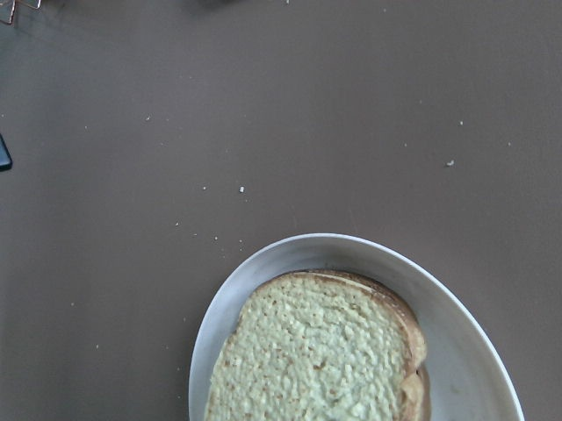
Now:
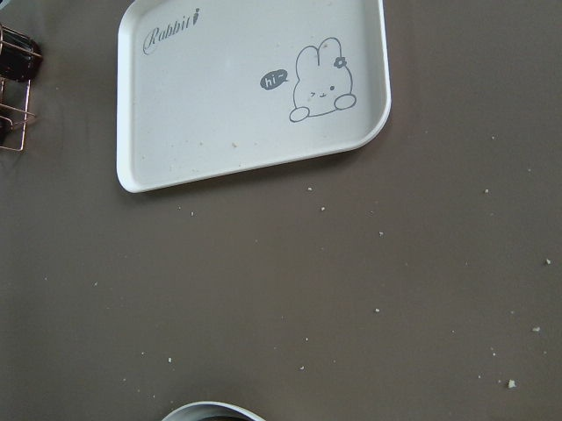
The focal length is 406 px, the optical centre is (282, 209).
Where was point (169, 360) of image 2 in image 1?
[241, 189]
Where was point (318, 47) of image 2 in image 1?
out of view
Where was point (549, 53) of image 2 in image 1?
out of view
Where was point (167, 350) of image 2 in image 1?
[237, 175]
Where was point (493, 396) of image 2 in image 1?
out of view
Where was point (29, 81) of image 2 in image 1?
out of view
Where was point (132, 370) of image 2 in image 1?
[189, 210]
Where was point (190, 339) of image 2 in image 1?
[274, 159]
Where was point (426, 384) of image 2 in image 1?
out of view
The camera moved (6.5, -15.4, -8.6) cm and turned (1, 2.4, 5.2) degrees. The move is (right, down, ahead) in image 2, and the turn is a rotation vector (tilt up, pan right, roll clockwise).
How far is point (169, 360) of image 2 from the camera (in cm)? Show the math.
Match in image 1: (241, 189)
Lens distortion: small
Corrected for the turn = (241, 189) rotated by (-1, -2.4, -5.2) degrees = (222, 201)
Parallax in y = 201 - 360 = -159 px
Pixels from centre = 201 - 209 = -8 px
Depth = (focal length · move down - pixels from centre · move ahead) / parallax = (406 · (-15.4) - (-8) · (-8.6)) / (-159) = (-6252.4 - 68.8) / (-159) = -6321.2 / (-159) = 39.8 cm
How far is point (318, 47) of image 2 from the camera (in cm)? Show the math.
Match in image 1: out of view, so can't triangulate
Estimated depth ≈ 33.4 cm
